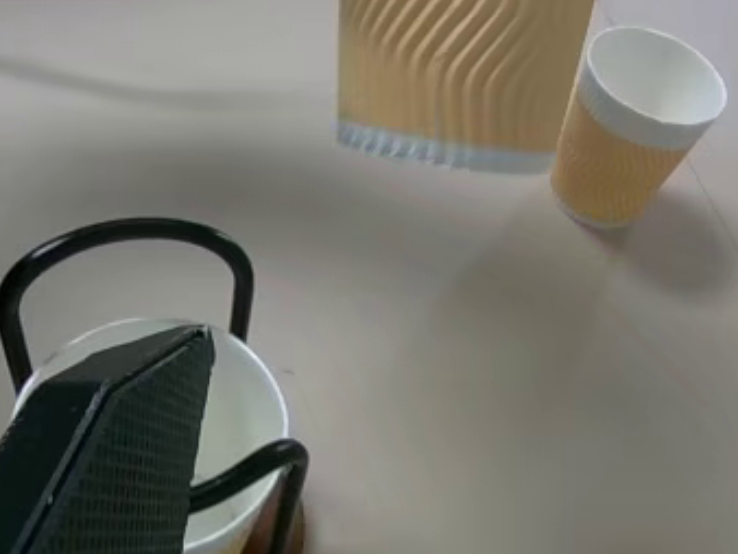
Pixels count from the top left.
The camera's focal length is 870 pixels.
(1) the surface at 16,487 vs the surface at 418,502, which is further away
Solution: The surface at 418,502.
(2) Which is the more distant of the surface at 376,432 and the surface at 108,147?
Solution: The surface at 108,147.
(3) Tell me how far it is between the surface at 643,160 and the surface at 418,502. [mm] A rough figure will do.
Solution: 194 millimetres.
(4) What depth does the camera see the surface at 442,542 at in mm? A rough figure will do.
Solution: 334 millimetres.
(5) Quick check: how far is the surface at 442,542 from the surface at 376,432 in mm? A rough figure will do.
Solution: 51 millimetres.
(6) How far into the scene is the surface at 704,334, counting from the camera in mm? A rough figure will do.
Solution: 422 millimetres.
